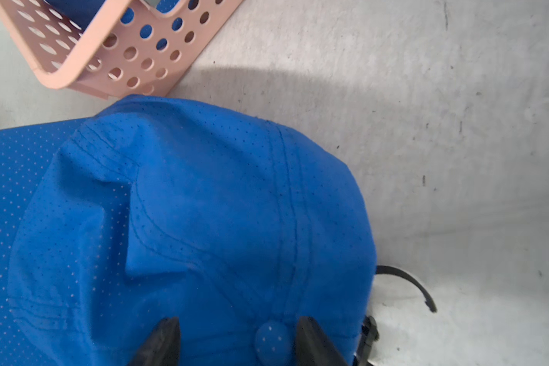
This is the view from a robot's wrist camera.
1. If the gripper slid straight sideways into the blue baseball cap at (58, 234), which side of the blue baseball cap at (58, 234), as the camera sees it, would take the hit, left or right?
right
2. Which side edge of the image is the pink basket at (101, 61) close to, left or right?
left
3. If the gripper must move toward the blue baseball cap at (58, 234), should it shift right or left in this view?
left
